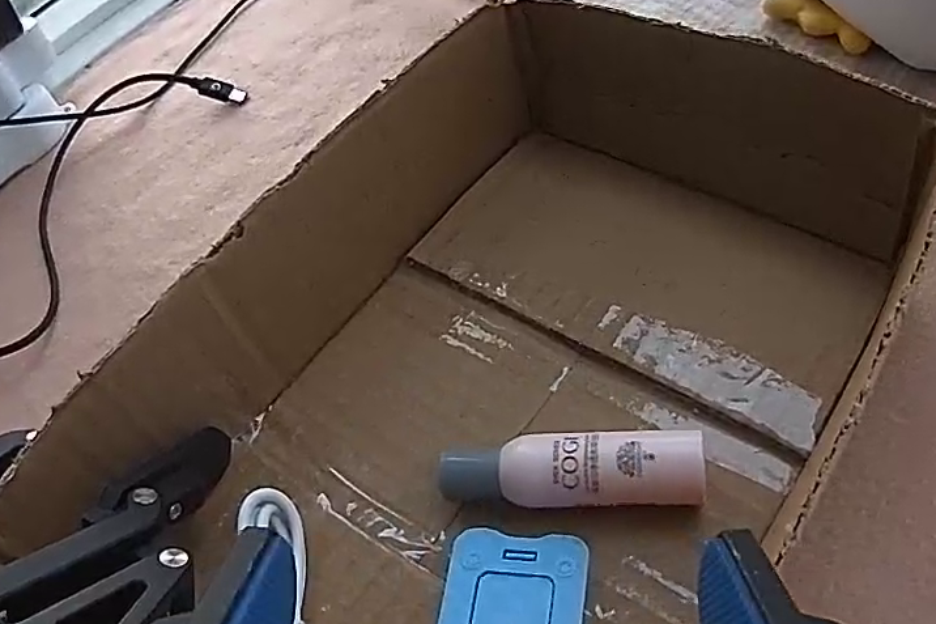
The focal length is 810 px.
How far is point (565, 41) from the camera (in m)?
0.276
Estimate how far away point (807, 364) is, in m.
0.232
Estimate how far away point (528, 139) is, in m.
0.311
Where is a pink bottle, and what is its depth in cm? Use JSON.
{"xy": [595, 467], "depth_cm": 21.0}
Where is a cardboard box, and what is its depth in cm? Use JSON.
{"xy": [588, 220], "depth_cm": 28.1}
